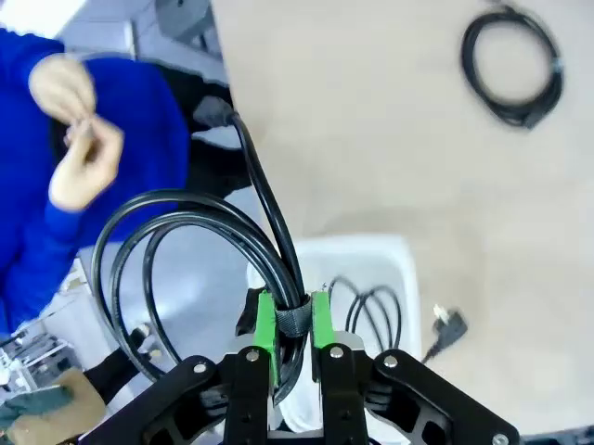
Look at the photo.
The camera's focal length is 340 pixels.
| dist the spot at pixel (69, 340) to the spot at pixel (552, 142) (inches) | 181.8 |
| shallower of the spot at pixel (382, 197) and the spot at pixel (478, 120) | spot at pixel (478, 120) |
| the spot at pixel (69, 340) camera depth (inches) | 132.1 |
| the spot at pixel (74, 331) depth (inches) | 124.8 |
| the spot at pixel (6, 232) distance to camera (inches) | 14.1 |
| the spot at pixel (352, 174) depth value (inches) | 17.8 |
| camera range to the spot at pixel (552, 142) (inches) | 12.7 |
